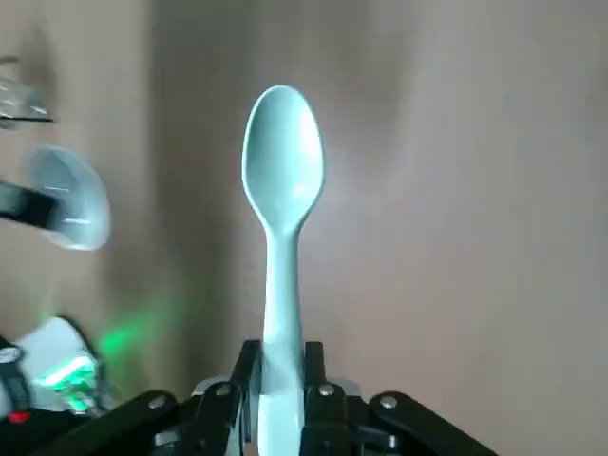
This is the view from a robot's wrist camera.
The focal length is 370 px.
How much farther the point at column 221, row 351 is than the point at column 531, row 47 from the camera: 29 cm.
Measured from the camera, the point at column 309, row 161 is 15 cm away.
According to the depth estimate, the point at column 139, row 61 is 45 cm from the camera.
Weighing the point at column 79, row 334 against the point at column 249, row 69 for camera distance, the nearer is the point at column 249, row 69.
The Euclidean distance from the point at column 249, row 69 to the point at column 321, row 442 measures 37 cm.
